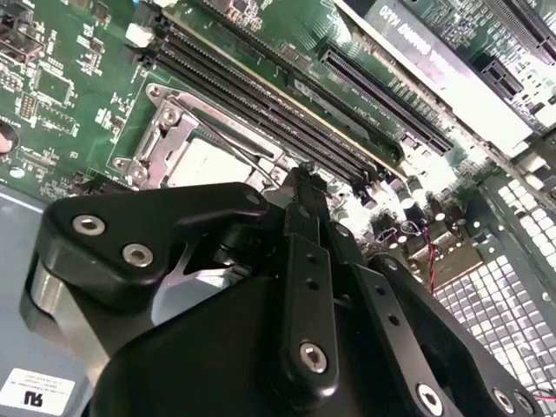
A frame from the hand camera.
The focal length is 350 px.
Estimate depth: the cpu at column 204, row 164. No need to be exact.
200 millimetres.
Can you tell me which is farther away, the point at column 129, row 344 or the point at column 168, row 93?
The point at column 168, row 93.
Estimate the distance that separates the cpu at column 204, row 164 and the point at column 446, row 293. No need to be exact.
174 millimetres.
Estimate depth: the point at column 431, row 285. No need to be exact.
223 millimetres.
